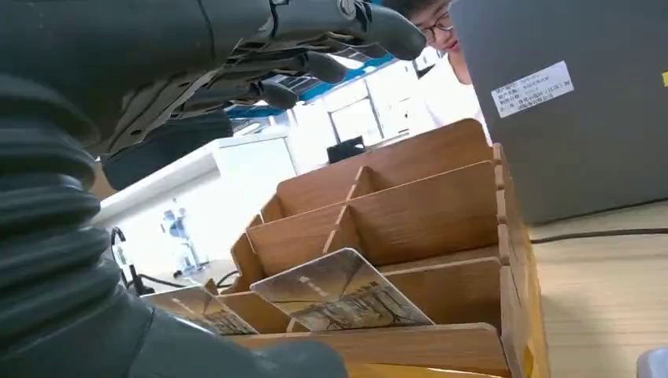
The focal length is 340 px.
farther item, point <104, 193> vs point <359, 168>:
point <104, 193>
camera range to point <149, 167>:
27.9 in
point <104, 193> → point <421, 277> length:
37.5 in
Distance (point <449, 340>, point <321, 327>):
2.4 in
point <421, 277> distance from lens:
6.7 in
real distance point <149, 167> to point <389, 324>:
27.8 in
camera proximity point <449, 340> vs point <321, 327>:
point <449, 340>
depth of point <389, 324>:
6.2 in
